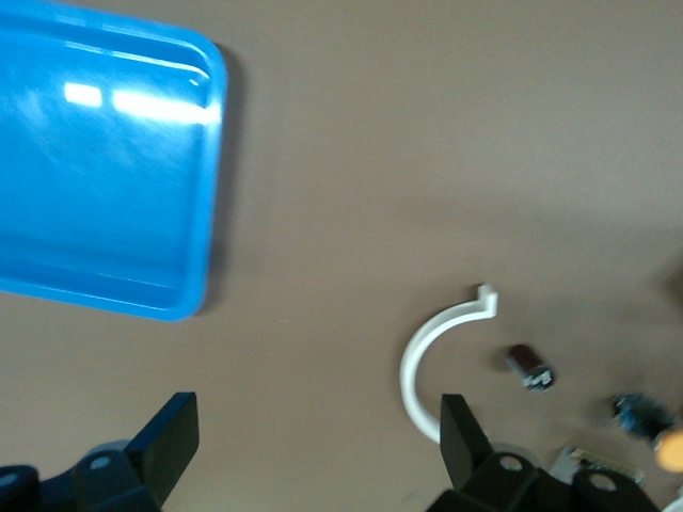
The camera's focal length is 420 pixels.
| the capacitor longest visible dimension | 0.052 m. |
| dist the capacitor at <537, 376> to the blue tray at <112, 100> | 0.473 m. |
